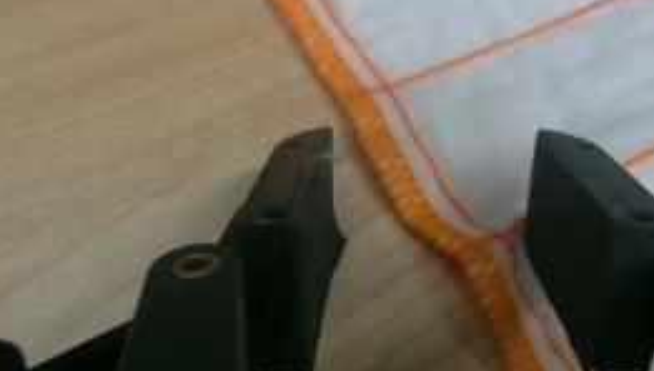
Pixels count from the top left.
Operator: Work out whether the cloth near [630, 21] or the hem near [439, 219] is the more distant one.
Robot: cloth
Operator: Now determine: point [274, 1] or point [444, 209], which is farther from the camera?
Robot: point [274, 1]
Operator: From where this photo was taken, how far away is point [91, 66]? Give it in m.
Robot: 0.132
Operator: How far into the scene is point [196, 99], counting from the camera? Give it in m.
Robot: 0.127
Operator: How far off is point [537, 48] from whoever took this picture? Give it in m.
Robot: 0.131
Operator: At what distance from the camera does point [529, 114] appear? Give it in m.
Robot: 0.123
